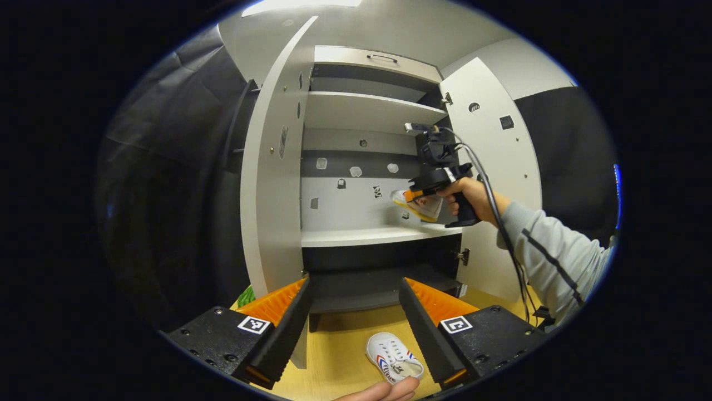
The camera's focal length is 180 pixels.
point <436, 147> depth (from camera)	35.6 centimeters
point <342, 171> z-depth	69.6 centimeters
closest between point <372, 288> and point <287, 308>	Point <287, 308>
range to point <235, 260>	73.3 centimeters
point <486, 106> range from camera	31.5 centimeters
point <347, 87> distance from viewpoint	58.5 centimeters
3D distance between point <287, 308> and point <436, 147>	41.3 centimeters
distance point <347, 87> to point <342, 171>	41.0 centimeters
